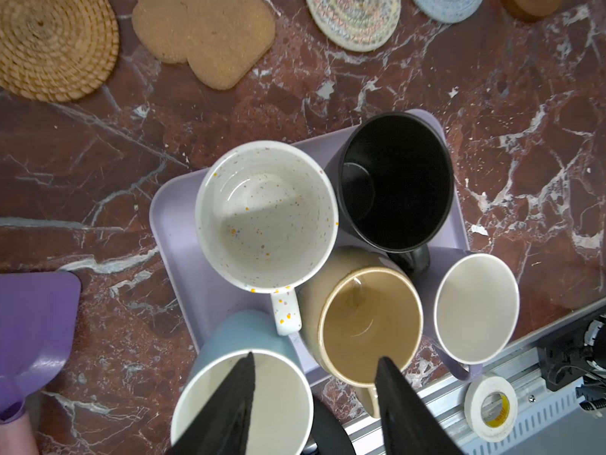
Measured from the camera, the point at (x=588, y=126) is 34 centimeters away.
The straight-line distance between the point at (x=37, y=279) and the point at (x=588, y=126) is 65 centimeters.
By my estimate, the point at (x=37, y=279) is 22 centimeters from the camera.
The distance of the point at (x=573, y=430) from the point at (x=603, y=300) is about 18 centimeters.
Relative to the camera, the point at (x=137, y=321) sits at a depth of 24 centimeters.
Compared with the point at (x=509, y=32), the point at (x=603, y=300) is farther from the lens by 5 centimeters.
From the lens, the point at (x=599, y=329) is about 33 centimeters away.
